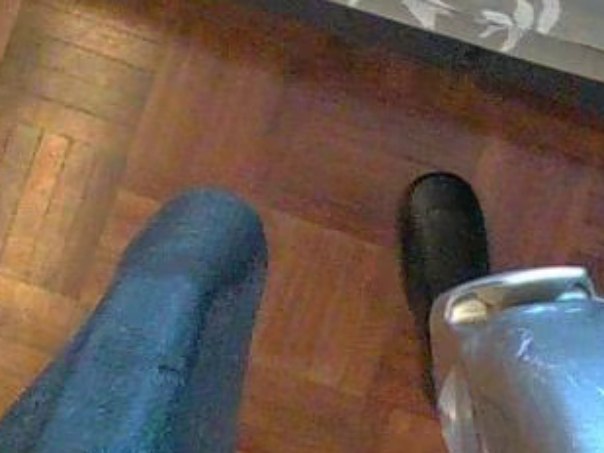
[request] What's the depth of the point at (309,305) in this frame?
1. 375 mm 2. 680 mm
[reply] 2.
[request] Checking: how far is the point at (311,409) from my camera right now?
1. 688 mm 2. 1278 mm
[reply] 1.
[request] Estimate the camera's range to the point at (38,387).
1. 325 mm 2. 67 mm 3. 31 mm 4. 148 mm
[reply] 2.
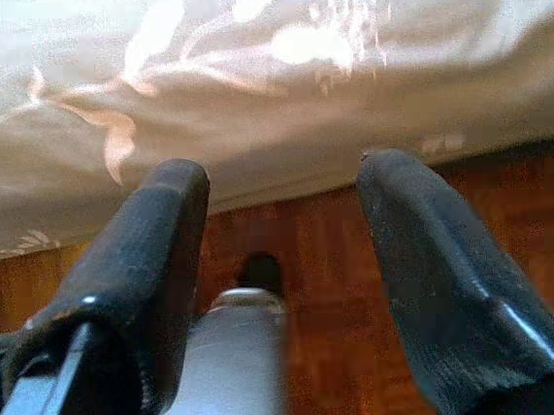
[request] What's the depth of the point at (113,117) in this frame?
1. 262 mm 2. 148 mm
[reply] 1.
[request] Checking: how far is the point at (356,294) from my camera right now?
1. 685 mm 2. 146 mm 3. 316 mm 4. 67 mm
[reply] 1.
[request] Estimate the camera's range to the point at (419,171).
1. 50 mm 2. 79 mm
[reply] 2.
